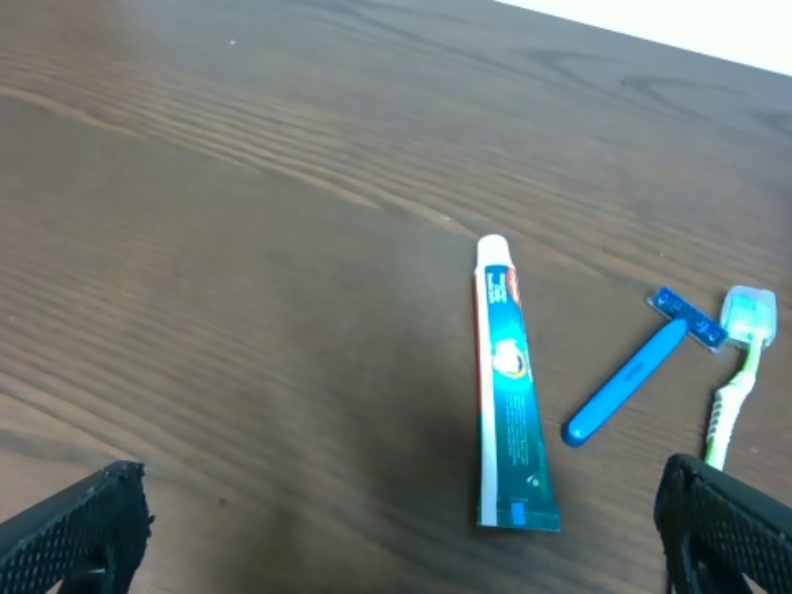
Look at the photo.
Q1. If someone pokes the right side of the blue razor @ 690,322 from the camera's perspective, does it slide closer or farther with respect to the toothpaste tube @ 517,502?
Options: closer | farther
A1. closer

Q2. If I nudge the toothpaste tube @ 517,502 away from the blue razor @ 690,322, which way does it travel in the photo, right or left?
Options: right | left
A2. left

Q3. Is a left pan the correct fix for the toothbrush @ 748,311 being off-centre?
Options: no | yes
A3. no

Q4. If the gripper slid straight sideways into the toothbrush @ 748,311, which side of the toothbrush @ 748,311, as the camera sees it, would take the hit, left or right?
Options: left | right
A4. left

